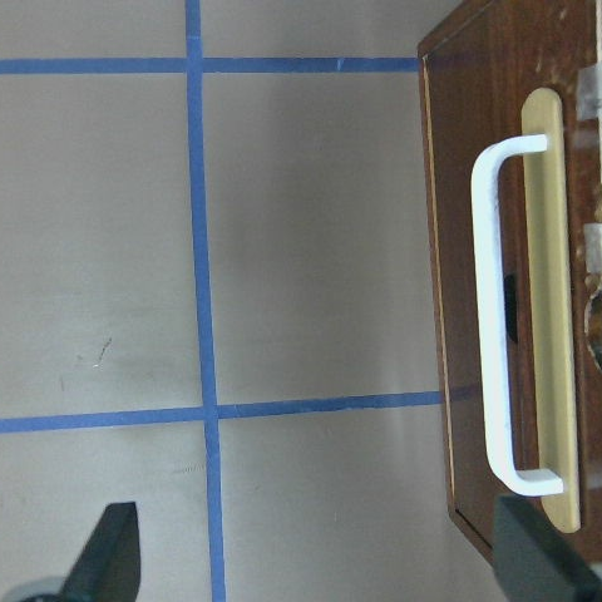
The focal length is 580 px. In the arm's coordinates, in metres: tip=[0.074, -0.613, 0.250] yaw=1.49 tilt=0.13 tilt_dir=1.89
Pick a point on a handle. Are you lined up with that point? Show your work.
Handle: at (541, 482)
Going straight down, the gripper lands at: (245, 362)
Gap right in the picture ≈ 0.128 m
Gap up in the picture ≈ -0.037 m
Picture right, in the arm's axes = (cos(yaw), sin(yaw)) = (cos(1.49), sin(1.49)) = (0.081, 0.997)
Picture up, in the arm's axes = (-sin(yaw), cos(yaw)) = (-0.997, 0.081)
Move = gap right * picture right + gap up * picture up = 0.128 * (0.081, 0.997) + (-0.037) * (-0.997, 0.081) = (0.047, 0.125) m
Goal = tip + move = (0.074, -0.613) + (0.047, 0.125) = (0.121, -0.488) m
Distance to move = sqrt(0.047^2 + 0.125^2) = 0.134 m
Lined up (within 0.02 m)? 0.134 >= 0.02, so no
